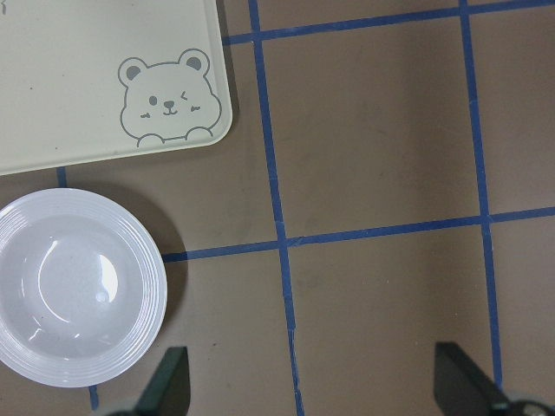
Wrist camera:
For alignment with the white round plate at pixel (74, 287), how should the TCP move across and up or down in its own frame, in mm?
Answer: 254 millimetres left, then 70 millimetres down.
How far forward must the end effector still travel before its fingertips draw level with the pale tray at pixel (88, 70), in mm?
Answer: Around 319 millimetres.
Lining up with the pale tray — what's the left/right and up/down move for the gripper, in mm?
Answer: 231 millimetres left, then 180 millimetres up.
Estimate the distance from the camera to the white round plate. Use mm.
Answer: Around 473 millimetres.
